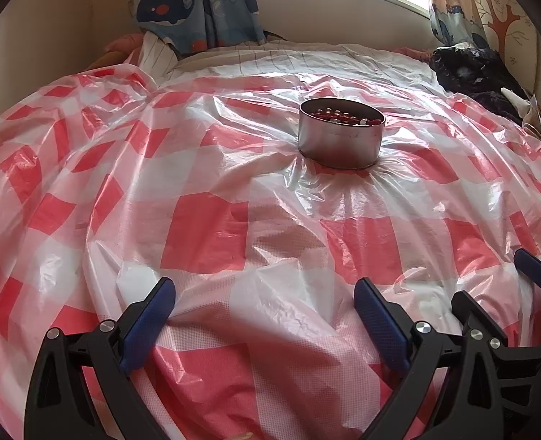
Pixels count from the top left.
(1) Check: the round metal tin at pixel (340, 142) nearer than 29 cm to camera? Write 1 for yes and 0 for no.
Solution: 1
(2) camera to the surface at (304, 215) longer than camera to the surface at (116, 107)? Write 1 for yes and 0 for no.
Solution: 0
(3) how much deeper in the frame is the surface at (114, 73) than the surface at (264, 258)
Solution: 21.5 cm.
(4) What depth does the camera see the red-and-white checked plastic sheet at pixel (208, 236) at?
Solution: 13.7 cm.
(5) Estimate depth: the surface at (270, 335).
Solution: 9.0 cm.
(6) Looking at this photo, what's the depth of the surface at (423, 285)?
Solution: 11.7 cm.
